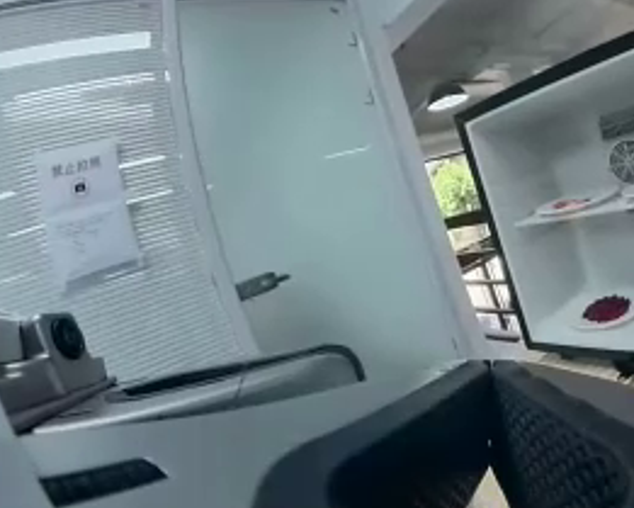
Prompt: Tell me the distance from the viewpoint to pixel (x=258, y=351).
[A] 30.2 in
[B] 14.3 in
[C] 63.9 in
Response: C

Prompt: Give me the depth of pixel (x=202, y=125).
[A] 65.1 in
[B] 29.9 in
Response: A

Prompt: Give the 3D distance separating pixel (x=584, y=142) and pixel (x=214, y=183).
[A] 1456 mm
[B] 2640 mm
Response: A

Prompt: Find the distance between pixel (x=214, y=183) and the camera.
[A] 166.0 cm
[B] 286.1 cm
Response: A

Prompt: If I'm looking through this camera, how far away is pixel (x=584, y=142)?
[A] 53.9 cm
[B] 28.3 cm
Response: A

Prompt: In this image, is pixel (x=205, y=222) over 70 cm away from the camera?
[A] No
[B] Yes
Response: B

